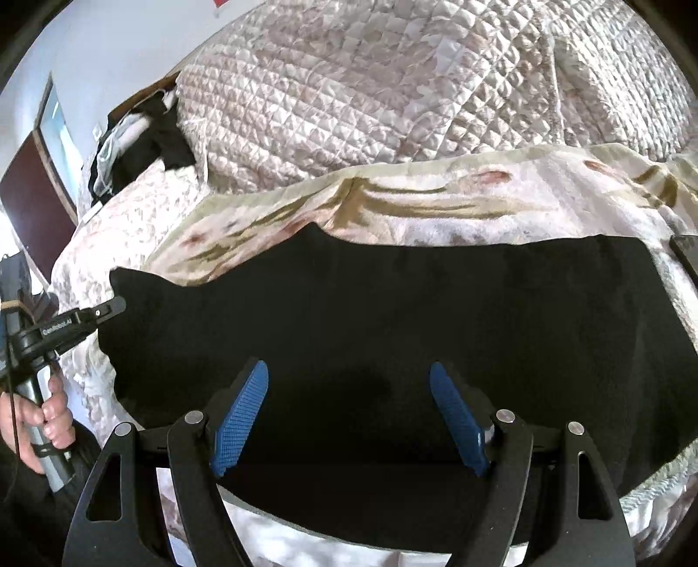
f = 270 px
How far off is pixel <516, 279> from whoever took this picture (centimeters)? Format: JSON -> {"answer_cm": 15.2}
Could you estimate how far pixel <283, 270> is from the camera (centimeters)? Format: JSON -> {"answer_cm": 23.6}
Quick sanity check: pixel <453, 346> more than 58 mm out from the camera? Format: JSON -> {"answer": true}
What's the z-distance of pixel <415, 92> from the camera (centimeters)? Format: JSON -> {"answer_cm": 35.1}
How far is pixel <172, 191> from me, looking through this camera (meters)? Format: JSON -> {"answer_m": 0.488}
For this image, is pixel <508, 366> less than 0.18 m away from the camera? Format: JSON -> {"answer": true}
